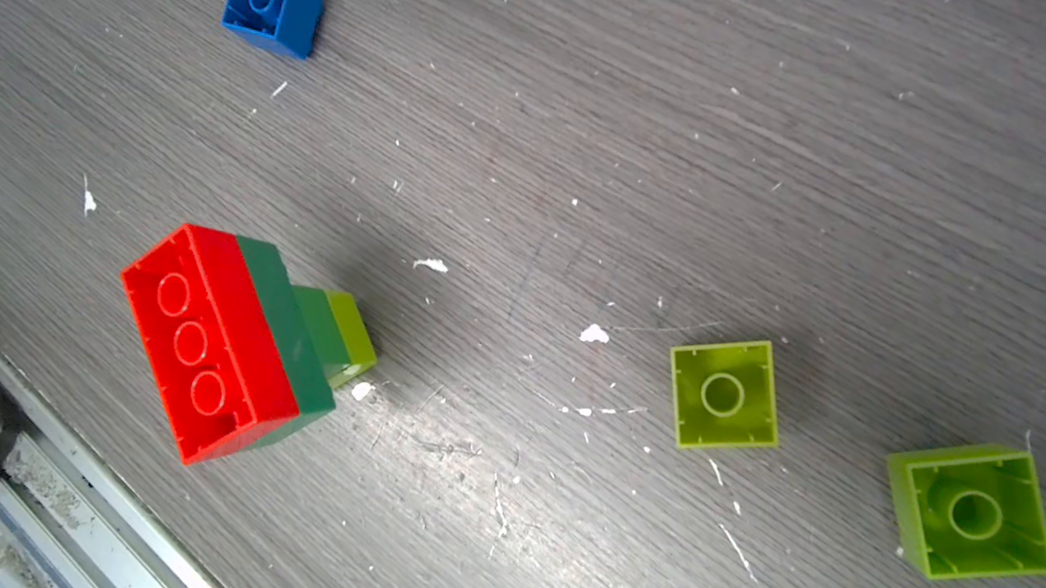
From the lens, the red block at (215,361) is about 6.9 in away.
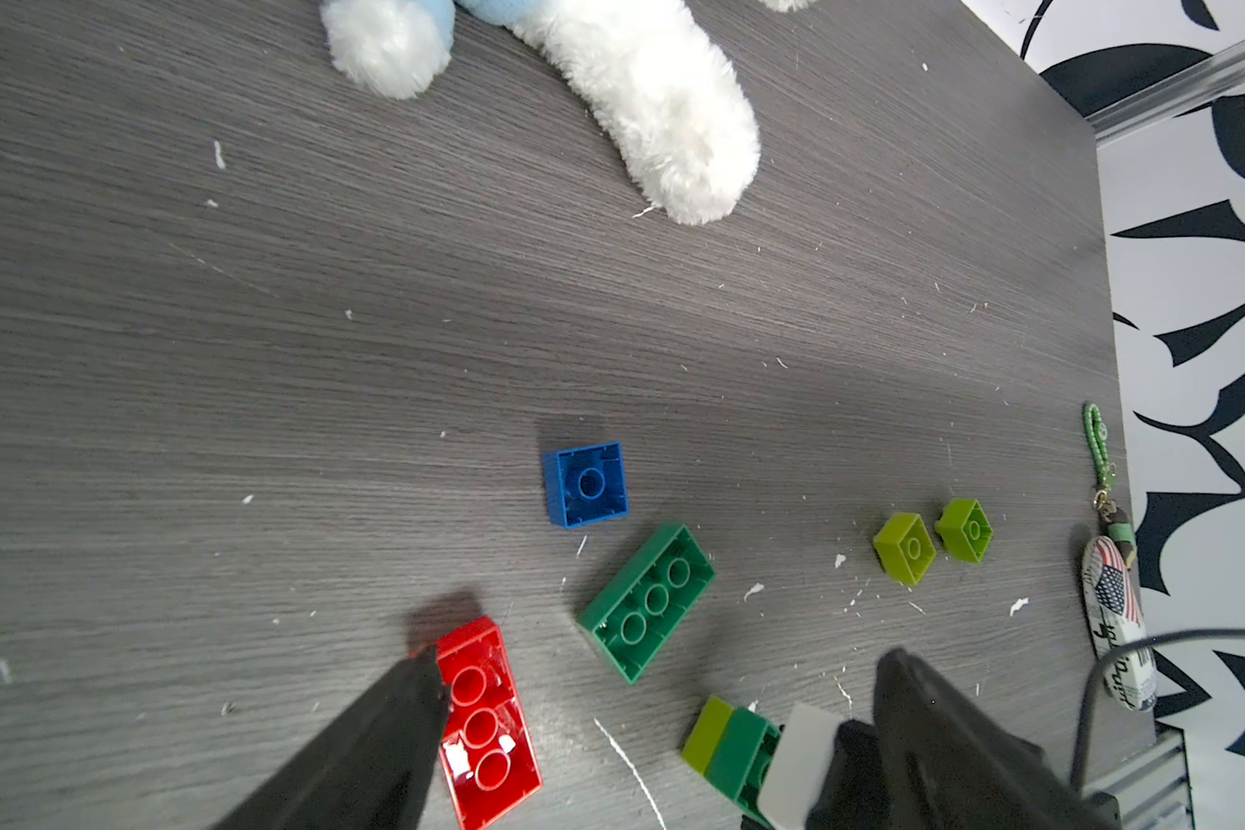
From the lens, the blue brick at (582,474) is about 8.9 in away.
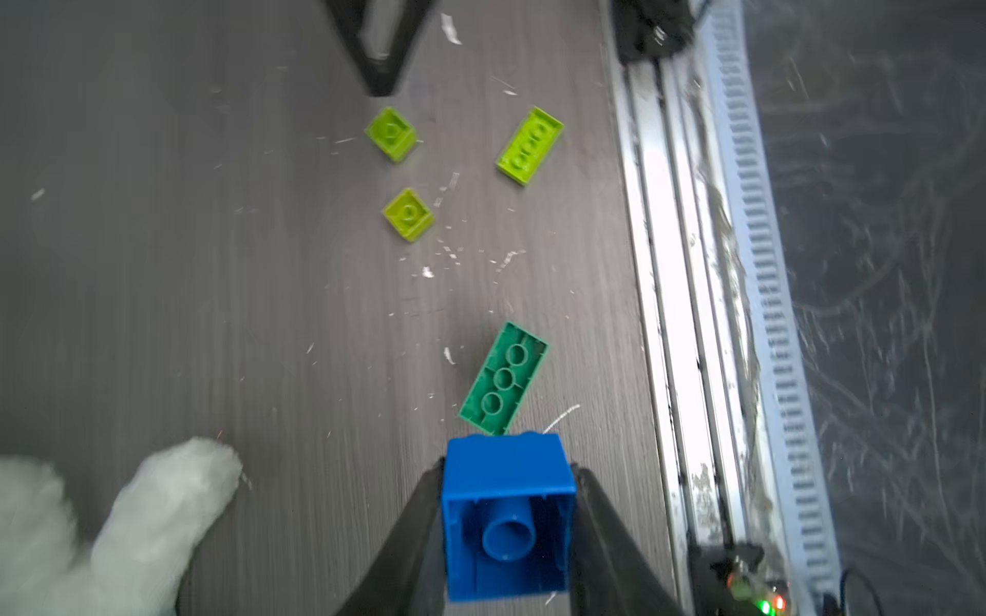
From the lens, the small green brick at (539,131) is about 12.9 in away.
